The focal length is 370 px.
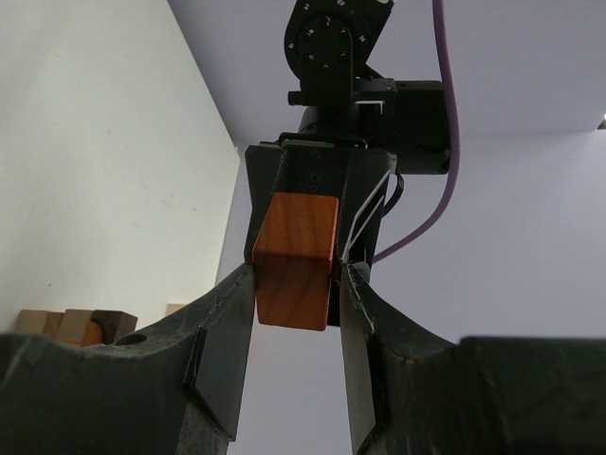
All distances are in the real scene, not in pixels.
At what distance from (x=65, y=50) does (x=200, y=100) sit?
13.66 inches

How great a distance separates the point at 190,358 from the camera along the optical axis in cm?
7.0

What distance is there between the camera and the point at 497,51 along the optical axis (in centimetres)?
69.5

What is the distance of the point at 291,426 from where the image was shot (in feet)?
2.224

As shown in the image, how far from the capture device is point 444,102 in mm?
265

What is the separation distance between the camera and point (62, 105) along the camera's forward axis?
0.413 metres

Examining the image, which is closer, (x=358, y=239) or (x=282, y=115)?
(x=358, y=239)

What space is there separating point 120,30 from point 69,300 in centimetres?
36.4

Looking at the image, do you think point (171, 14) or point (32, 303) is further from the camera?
point (171, 14)

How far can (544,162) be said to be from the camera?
83.6 cm

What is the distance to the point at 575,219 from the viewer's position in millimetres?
760

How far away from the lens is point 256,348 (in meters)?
0.757

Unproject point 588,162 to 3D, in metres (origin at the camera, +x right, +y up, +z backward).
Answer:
(0.643, 0.145, -0.816)

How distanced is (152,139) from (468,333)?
2.146 ft

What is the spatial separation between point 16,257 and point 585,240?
3.045ft

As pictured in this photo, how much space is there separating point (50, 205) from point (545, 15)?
802mm

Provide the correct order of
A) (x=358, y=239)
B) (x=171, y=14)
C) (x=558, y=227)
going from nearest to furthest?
(x=358, y=239) → (x=171, y=14) → (x=558, y=227)

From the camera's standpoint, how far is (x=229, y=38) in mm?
732

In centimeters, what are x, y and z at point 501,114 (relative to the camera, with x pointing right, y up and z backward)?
(45.2, 25.7, -83.4)

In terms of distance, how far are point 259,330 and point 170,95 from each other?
0.478 meters

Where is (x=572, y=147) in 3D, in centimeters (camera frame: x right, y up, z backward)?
(62.4, 18.5, -84.2)

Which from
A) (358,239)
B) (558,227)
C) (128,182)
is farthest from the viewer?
(558,227)

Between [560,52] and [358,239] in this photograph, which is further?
[560,52]
